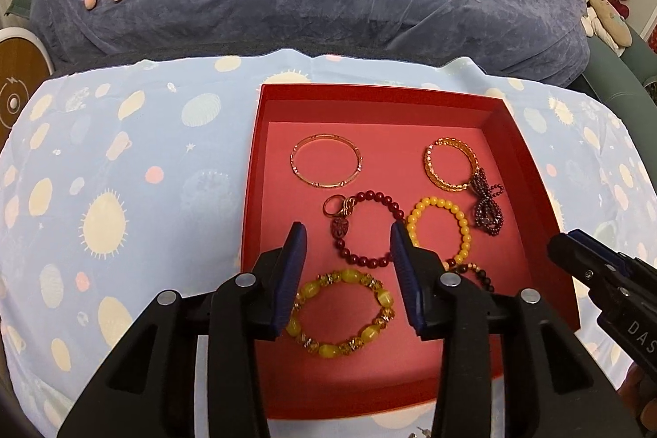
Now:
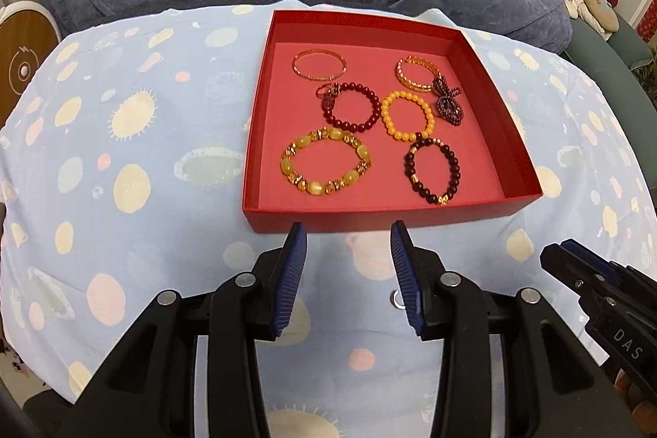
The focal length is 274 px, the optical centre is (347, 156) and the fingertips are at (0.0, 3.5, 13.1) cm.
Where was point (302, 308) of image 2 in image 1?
out of view
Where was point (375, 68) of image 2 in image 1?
[398, 159]
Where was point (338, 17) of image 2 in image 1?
[348, 90]
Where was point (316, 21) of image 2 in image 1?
[320, 96]
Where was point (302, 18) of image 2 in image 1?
[300, 92]
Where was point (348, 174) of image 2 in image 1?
[367, 331]
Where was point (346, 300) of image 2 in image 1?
out of view
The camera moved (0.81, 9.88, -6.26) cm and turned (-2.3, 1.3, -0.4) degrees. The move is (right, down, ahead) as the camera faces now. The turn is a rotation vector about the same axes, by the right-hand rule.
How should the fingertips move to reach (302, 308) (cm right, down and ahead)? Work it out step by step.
In image 1: out of view, so can't triangulate
Estimated depth ≈ 17.1 cm
Right of the camera ≈ -3.2 cm
Down from the camera ≈ 10.8 cm
Offset = (right, down, depth) − fingertips = (-3.2, 10.8, 17.1) − (0.0, 3.5, 13.1) = (-3.2, 7.3, 4.0) cm
Would closing now pinch that exact spot? no
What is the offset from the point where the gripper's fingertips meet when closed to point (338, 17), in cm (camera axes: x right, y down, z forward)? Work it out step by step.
In image 1: (348, 90)
Lens distortion: too large to triangulate
Estimated depth ≈ 29.5 cm
Right of the camera ≈ -1.0 cm
Down from the camera ≈ -16.5 cm
Offset = (right, down, depth) − fingertips = (-1.0, -16.5, 29.5) − (0.0, 3.5, 13.1) = (-1.0, -20.0, 16.4) cm
Would closing now pinch that exact spot? no
